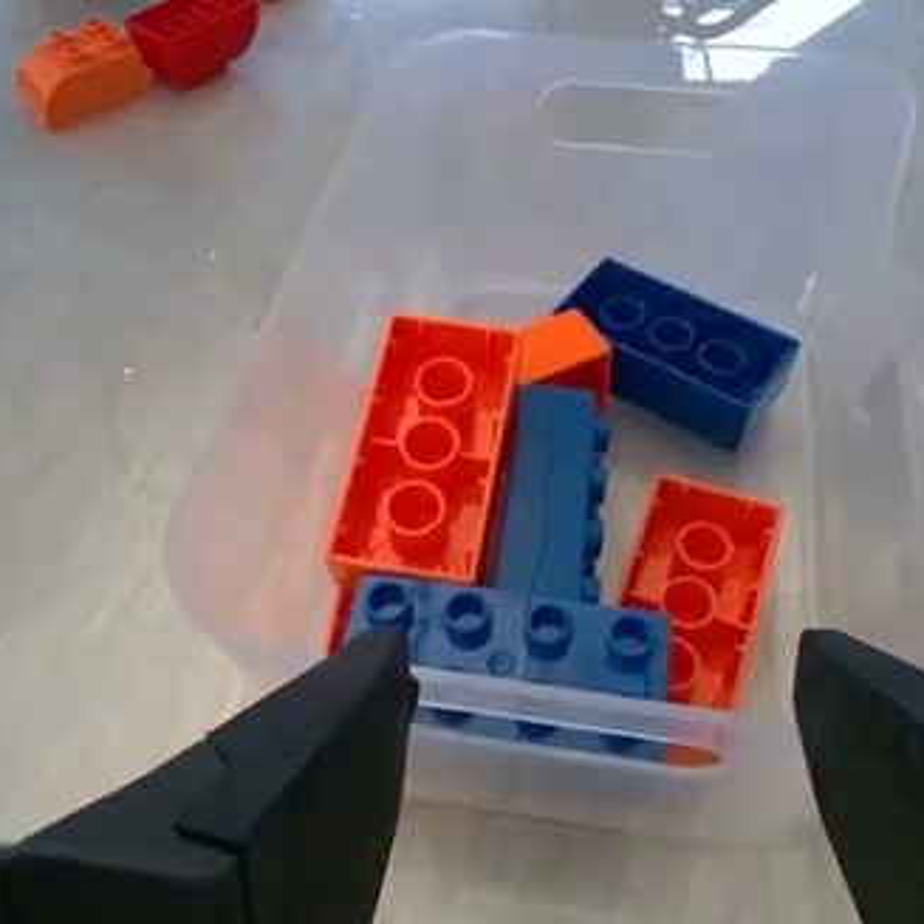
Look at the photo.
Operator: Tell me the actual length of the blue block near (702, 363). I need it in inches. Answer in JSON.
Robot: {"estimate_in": 2.6}
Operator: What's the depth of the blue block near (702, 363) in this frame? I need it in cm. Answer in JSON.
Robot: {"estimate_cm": 24.5}
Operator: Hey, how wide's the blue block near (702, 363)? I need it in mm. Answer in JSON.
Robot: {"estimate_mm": 33}
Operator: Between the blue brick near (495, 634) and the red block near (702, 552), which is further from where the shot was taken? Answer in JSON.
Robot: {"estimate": "red block"}
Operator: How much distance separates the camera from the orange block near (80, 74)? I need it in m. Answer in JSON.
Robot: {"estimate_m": 0.369}
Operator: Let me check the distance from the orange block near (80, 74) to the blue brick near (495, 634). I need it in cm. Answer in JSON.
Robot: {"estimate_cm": 32.6}
